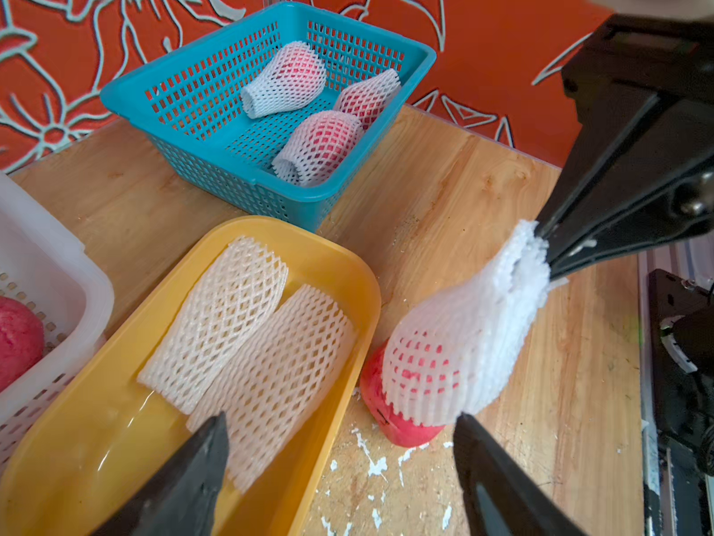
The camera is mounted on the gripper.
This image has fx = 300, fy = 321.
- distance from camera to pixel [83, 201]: 33.0 cm
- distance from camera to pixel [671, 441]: 29.2 cm
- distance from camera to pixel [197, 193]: 36.3 cm
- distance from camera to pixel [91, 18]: 36.6 cm
